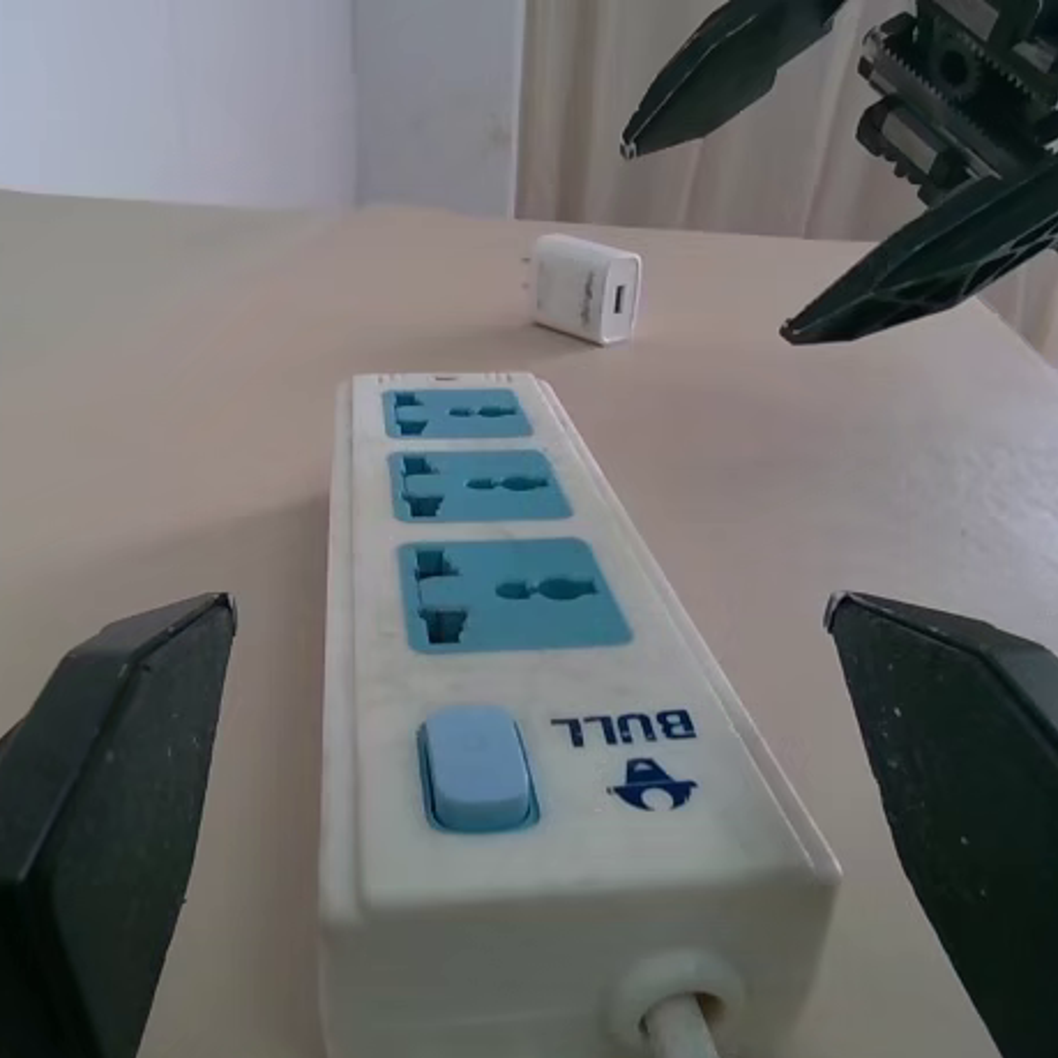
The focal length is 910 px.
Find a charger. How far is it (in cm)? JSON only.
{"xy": [584, 291], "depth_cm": 38.7}
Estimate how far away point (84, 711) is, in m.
0.07
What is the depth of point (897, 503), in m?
0.26
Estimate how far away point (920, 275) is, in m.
0.19
